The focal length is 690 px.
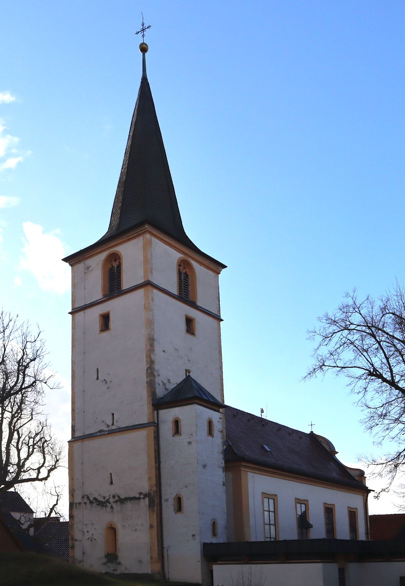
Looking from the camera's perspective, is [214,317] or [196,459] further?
[214,317]

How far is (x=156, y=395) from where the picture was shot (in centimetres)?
2728

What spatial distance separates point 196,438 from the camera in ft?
84.3

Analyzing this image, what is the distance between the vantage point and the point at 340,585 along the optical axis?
938 inches

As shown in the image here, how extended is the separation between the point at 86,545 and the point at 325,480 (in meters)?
14.1

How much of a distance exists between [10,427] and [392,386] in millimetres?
14932

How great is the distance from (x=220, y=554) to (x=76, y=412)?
8.97 meters

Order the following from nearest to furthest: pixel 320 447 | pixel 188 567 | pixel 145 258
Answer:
pixel 188 567
pixel 145 258
pixel 320 447

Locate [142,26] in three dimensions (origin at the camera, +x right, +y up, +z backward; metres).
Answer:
(-3.30, 14.76, -38.25)

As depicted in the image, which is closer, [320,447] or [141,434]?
[141,434]

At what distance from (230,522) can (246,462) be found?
2.43 m

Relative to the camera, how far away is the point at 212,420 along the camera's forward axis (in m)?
27.0

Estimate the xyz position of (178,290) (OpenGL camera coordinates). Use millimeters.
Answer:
(-1086, 90, -30797)

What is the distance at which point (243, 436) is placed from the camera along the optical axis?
32281mm

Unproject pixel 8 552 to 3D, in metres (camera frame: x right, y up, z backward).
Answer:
(-6.89, -9.24, -24.59)

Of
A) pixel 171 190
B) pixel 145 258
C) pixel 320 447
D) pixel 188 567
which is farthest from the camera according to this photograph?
pixel 320 447

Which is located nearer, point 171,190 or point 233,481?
point 233,481

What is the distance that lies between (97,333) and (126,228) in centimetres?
473

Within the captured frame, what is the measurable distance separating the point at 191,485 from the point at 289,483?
28.7 ft

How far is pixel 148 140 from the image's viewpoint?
3541cm

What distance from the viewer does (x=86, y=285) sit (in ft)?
103

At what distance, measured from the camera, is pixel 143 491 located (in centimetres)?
2581

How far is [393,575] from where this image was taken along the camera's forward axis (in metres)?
25.2
